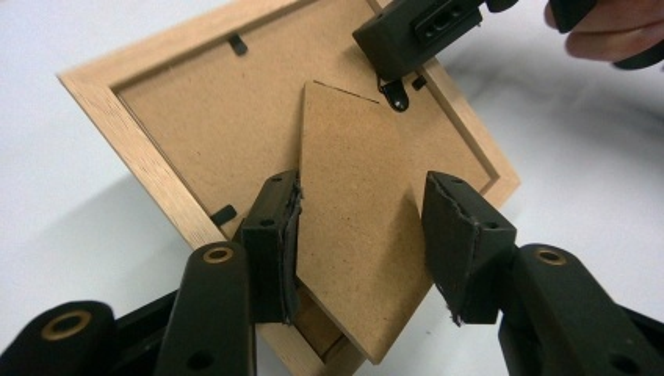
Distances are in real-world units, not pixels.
point-to-point distance the spot at pixel column 224, row 173–the spot at pixel column 611, row 108: 23.9 cm
lens-to-spot at pixel column 339, row 265 distance: 8.1 cm
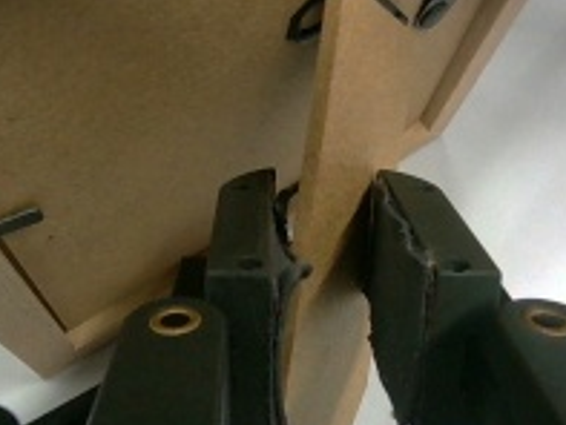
point-to-point distance the spot at pixel column 99, row 314–the spot at pixel column 495, row 254: 9.8 cm
lens-to-spot at pixel column 544, row 33 distance: 19.7 cm
